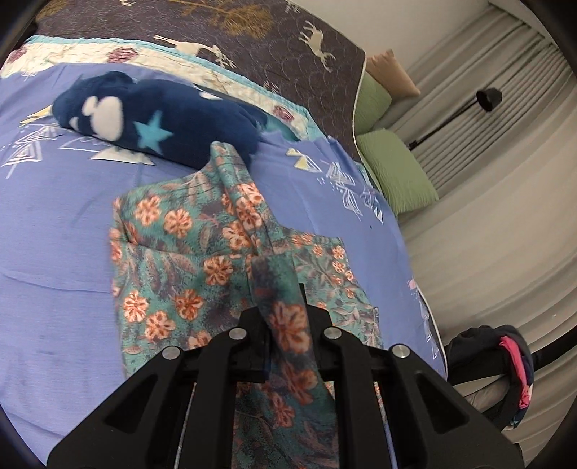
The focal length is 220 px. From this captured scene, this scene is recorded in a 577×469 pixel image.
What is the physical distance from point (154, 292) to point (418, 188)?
3.751 ft

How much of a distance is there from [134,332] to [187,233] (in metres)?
0.080

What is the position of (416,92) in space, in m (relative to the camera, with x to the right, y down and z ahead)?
(0.853, -0.919, 1.039)

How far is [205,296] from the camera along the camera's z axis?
0.129 m

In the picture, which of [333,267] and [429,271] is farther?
[429,271]

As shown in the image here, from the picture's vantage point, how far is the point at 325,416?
0.206ft

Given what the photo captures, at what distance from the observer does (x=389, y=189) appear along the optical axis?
991 millimetres

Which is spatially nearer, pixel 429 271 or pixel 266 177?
pixel 266 177

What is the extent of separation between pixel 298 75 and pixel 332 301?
3.030ft

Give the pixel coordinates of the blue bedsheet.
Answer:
(54, 235)

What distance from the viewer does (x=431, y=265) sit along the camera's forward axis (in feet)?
3.493

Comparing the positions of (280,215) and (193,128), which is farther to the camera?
(280,215)

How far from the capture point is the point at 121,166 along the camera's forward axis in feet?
0.633

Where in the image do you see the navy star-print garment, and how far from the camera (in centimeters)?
(162,119), 20.4 centimeters

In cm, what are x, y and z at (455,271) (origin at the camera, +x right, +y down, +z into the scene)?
(93.8, 21.0, 94.5)

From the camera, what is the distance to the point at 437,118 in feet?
3.284

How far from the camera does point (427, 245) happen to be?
3.578 feet

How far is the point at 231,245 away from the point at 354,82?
47.80 inches

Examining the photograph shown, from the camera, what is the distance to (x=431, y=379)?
49 mm
